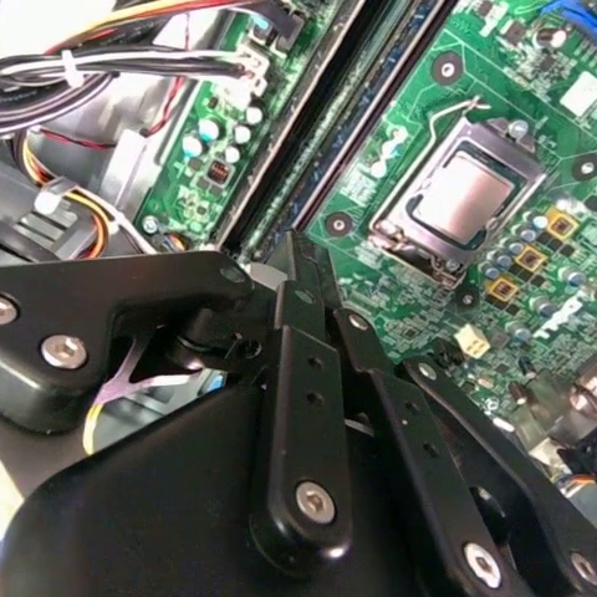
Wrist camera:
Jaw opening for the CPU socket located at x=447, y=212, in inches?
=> 2.6 inches
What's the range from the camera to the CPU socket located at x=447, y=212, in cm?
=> 21.2 centimeters
